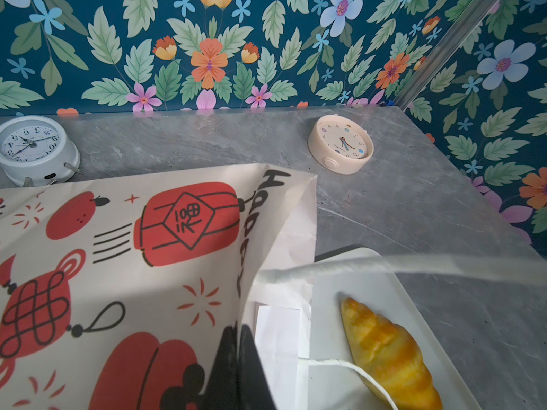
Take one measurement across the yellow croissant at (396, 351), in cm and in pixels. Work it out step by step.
True span ≈ 6.4 cm
Endpoints: (371, 375), (412, 337)
Span in the image = √((412 - 371)² + (375 - 337)²) = 56 px
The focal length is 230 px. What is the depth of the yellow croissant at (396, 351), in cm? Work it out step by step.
Depth = focal length × true span / span in the image = 230 × 6.4 / 56 = 26.3 cm
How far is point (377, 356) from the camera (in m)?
0.249
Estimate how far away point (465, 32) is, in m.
0.547
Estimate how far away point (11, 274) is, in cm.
17.9
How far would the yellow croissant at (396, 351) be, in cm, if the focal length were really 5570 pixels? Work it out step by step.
Depth = focal length × true span / span in the image = 5570 × 6.4 / 56 = 636.6 cm
